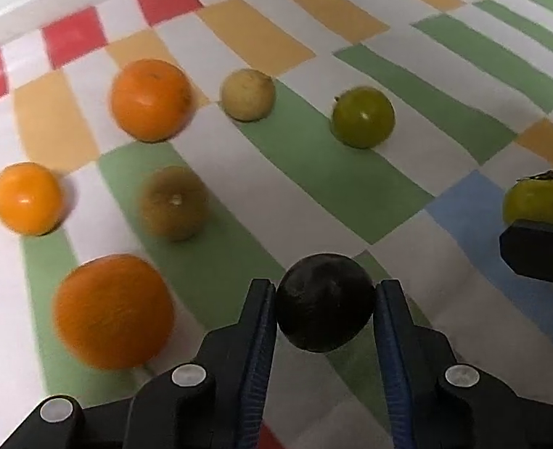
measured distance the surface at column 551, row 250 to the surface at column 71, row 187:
200 mm
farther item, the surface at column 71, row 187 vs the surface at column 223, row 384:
The surface at column 71, row 187
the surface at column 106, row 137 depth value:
218 mm
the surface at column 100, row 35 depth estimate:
278 mm
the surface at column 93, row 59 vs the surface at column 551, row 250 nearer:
The surface at column 551, row 250
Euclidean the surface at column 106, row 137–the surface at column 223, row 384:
172 mm
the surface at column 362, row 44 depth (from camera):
257 mm
